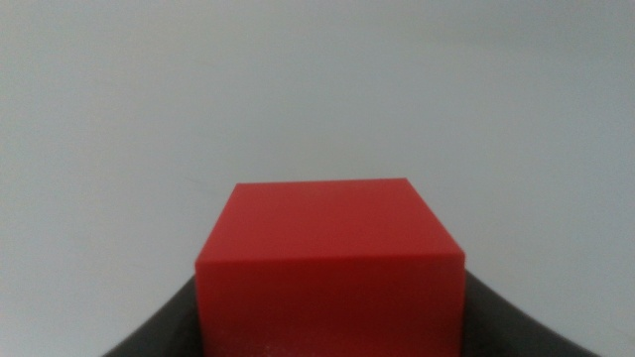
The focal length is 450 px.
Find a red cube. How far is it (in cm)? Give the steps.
Location: (331, 259)
Edges: (195, 267), (463, 267)
Size in the image = 463 − 195 = 268 px
True size ≈ 5.5 cm
Depth = focal length × true size ÷ size in the image = 450 × 5.5 ÷ 268 = 9.2 cm
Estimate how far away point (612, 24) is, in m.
0.236
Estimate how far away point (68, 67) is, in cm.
22.9
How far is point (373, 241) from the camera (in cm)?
9.8
